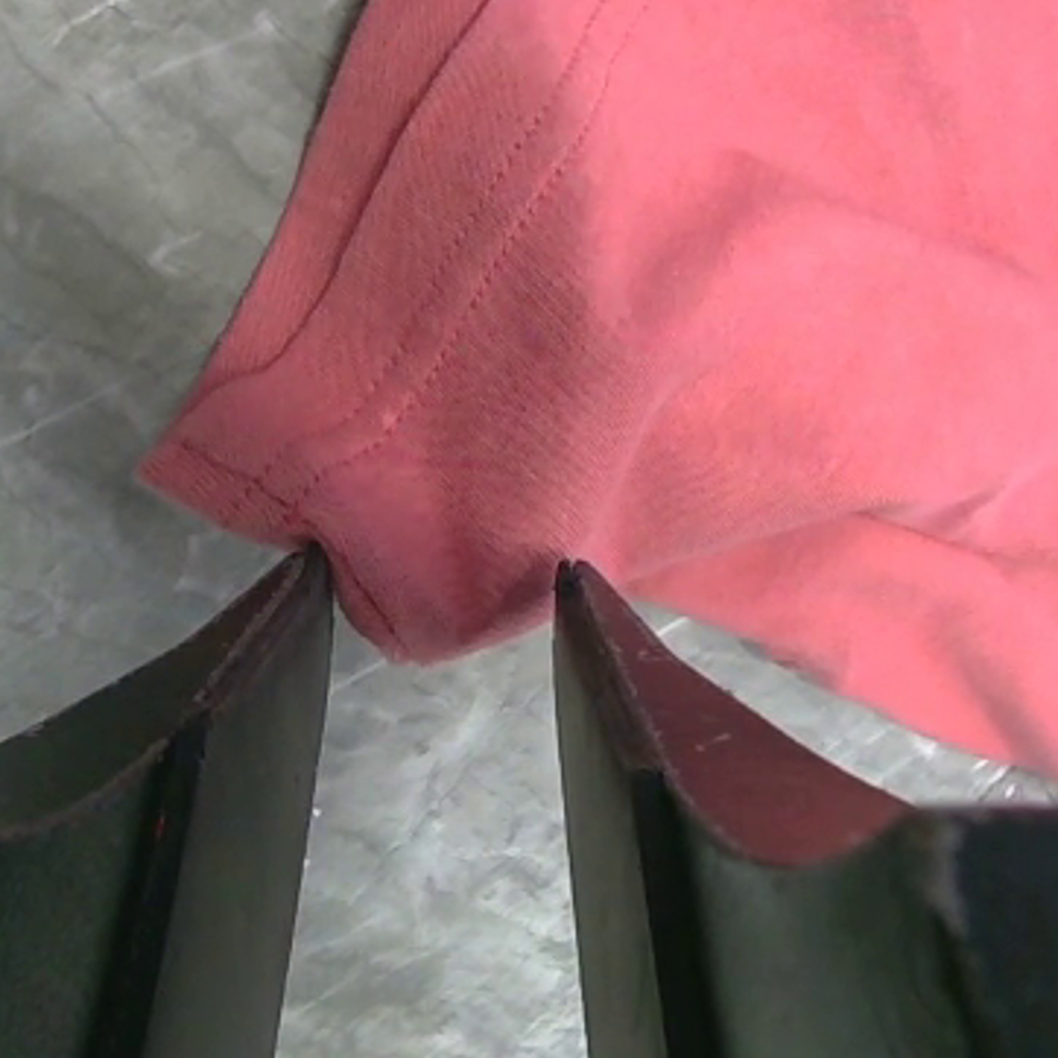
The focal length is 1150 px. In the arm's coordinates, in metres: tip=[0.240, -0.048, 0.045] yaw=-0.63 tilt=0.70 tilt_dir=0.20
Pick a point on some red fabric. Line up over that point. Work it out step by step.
Red fabric: pixel (857, 217)
Spot straight below the gripper: (365, 510)
Error right in the image: about 0.095 m
Error up in the image: about 0.035 m
Image right, in the arm's axes = (cos(yaw), sin(yaw)) = (cos(-0.63), sin(-0.63)) = (0.808, -0.589)
Image up, in the arm's axes = (-sin(yaw), cos(yaw)) = (0.589, 0.808)
Move = error right * image right + error up * image up = 0.095 * (0.808, -0.589) + 0.035 * (0.589, 0.808) = (0.097, -0.028) m
Goal = tip + move = (0.240, -0.048) + (0.097, -0.028) = (0.337, -0.076) m
Distance to move = sqrt(0.097^2 + (-0.028)^2) = 0.101 m
Already lined up (within 0.02 m)? 0.101 >= 0.02, so no
